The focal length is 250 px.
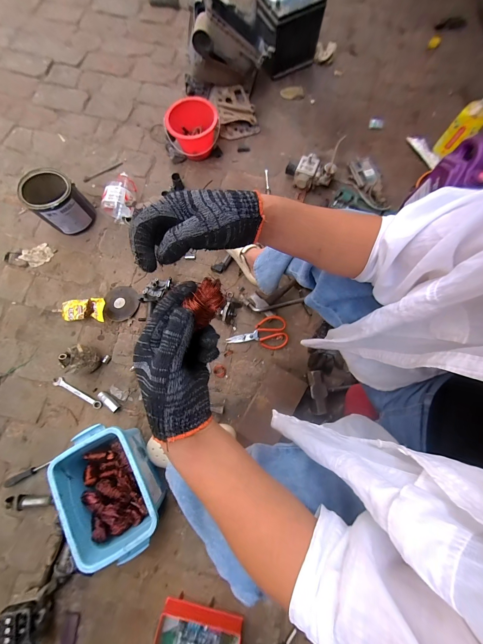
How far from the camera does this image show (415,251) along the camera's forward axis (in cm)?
28.0

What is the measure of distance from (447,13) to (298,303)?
4.885ft

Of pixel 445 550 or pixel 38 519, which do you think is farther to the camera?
pixel 38 519

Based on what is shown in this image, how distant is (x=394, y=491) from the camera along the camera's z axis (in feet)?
0.683

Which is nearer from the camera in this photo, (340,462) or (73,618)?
(340,462)

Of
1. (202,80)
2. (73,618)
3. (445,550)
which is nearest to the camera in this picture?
(445,550)

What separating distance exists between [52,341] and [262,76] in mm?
1270

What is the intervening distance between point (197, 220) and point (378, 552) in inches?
12.87

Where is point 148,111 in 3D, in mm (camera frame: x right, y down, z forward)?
(-372, -838, 978)

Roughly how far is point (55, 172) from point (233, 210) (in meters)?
0.845

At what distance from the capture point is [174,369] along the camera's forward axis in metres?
0.217

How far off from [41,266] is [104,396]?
506mm

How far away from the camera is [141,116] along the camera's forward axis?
3.194 ft

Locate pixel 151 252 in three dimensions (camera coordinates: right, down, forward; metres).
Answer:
(-0.088, -0.067, 0.240)

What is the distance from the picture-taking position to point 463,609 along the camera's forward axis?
0.139m

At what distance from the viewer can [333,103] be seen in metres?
1.039

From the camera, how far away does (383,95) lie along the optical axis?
40.74 inches

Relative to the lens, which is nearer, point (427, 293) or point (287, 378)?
point (427, 293)

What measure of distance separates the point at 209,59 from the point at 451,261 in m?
1.104

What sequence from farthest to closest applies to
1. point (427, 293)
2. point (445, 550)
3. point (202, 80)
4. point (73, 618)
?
point (202, 80) > point (73, 618) > point (427, 293) > point (445, 550)

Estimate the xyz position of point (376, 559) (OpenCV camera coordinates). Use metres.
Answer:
(0.110, 0.193, 0.200)

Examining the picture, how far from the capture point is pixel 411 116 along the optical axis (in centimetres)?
107.9

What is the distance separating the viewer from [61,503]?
22.59 inches
